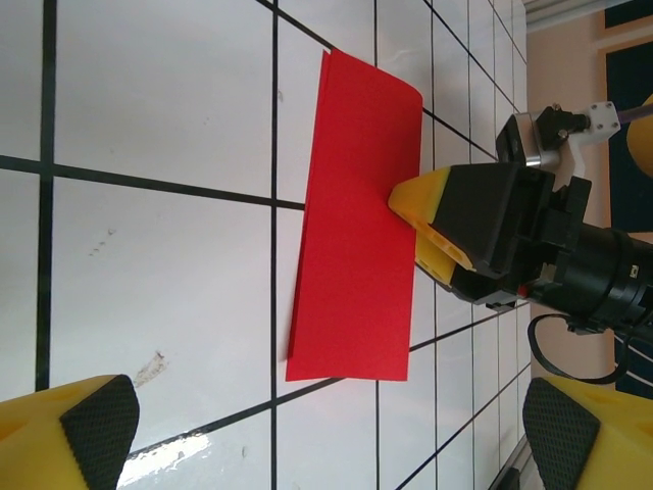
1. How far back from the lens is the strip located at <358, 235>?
25 cm
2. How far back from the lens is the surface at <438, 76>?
37 cm
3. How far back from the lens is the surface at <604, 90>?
68 cm
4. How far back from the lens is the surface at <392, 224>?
27 cm
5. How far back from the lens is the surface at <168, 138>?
16 cm
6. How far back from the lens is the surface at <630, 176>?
65 cm
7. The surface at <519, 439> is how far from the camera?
59 cm
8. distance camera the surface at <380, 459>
28 cm
